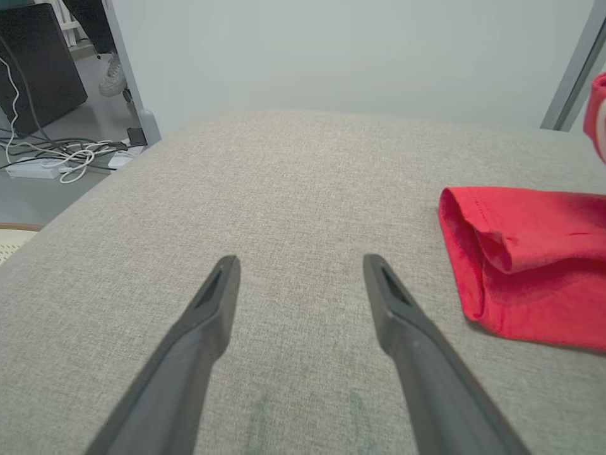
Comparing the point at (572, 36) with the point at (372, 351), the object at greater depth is the point at (572, 36).
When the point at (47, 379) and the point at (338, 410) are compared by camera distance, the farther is the point at (47, 379).
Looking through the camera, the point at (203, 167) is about 32.4 cm away.
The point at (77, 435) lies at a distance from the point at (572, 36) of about 86.8 cm.
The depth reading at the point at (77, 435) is 14.3 cm.
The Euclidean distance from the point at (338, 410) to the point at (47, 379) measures 16.2 cm.
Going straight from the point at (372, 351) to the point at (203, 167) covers 24.8 cm.
